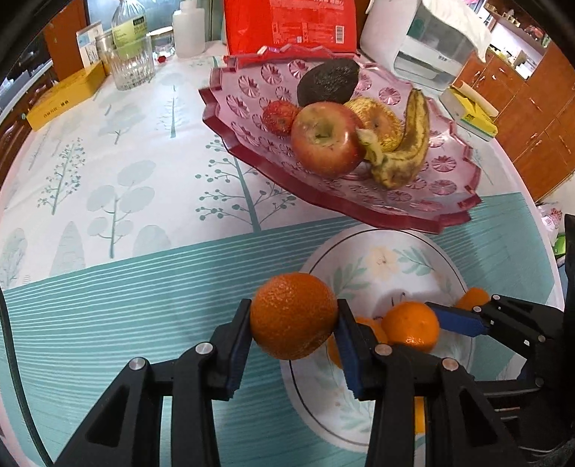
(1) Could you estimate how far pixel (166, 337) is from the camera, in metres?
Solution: 0.133 metres.
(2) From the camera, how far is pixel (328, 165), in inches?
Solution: Close to 6.6 inches.
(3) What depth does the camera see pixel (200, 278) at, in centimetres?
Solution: Estimated at 15.6 centimetres.
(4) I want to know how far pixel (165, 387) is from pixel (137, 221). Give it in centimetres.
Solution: 15.1 centimetres or so.
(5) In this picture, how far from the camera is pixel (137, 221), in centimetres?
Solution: 16.7 centimetres, roughly.
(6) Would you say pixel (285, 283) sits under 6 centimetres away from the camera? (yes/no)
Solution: No.
